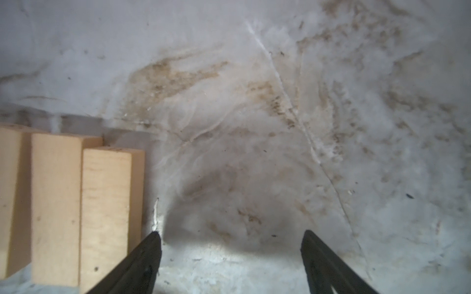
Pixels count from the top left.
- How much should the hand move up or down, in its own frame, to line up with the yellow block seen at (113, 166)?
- up 4.1 centimeters
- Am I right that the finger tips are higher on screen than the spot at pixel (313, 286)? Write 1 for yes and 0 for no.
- 1
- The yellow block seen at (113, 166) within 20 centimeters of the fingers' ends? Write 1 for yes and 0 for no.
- 1
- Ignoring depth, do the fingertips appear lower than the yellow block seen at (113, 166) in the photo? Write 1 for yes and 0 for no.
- 1
